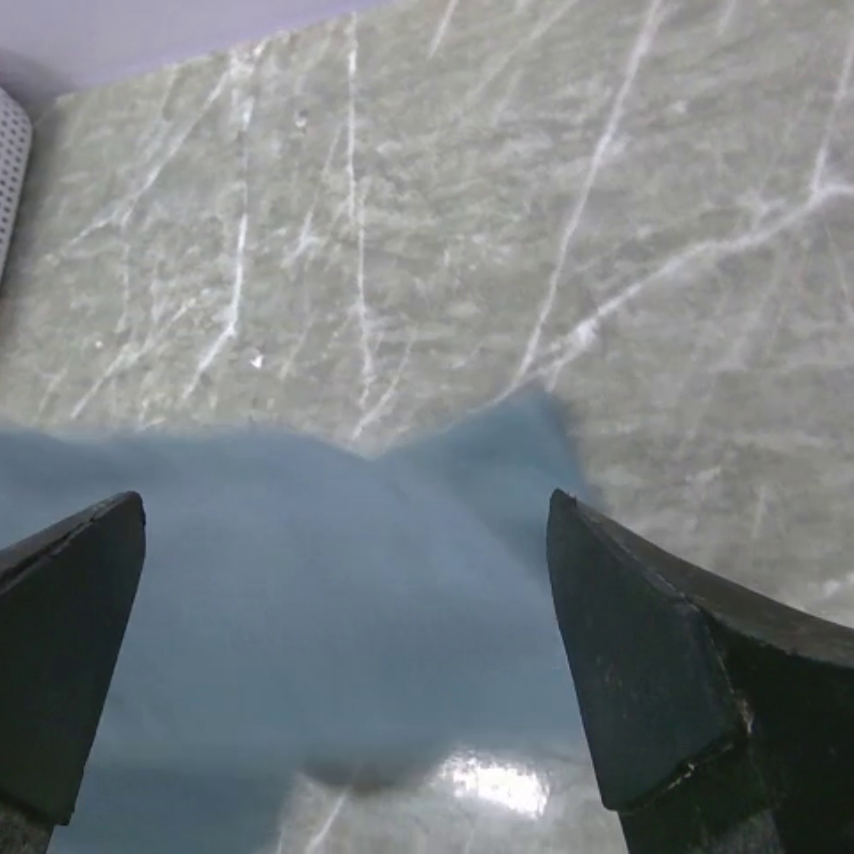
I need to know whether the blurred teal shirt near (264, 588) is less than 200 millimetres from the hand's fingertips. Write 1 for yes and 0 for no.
0

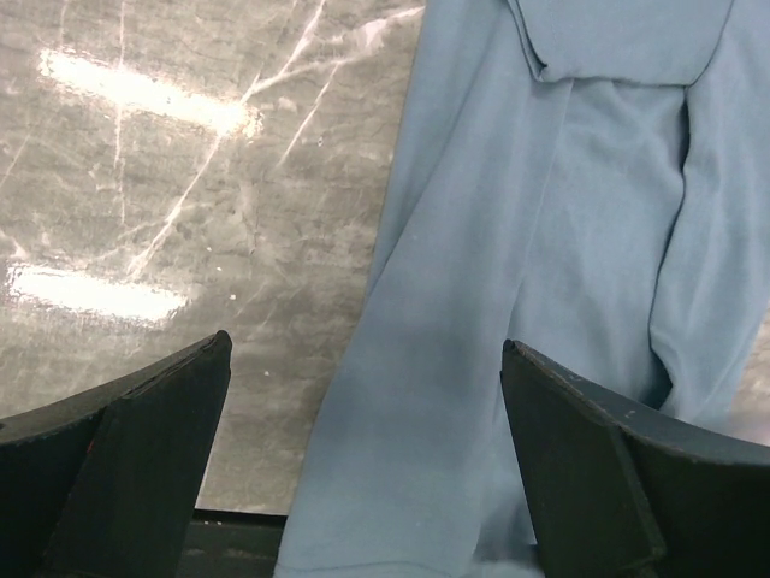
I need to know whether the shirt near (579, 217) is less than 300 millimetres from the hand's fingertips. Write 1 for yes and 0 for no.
1

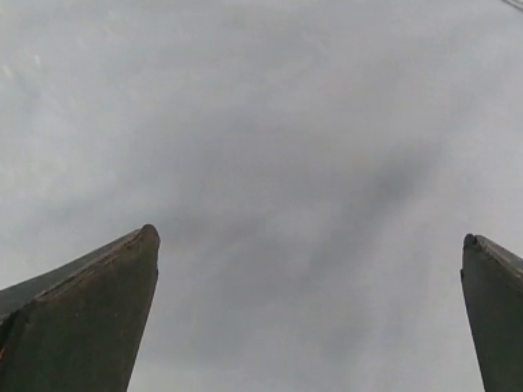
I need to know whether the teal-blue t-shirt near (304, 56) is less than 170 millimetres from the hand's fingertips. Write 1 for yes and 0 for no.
1

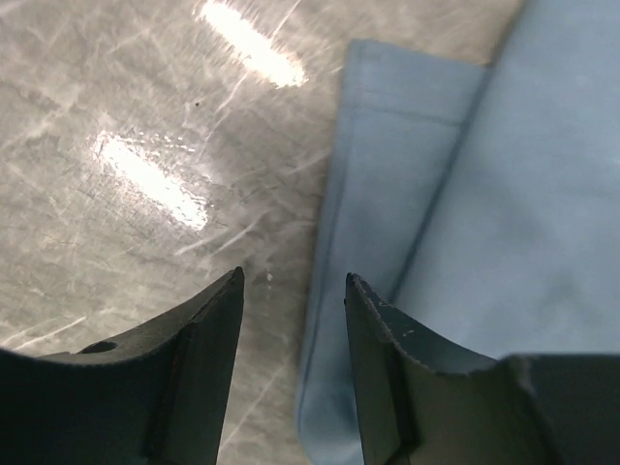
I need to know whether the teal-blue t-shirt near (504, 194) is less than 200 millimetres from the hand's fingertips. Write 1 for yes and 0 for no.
1

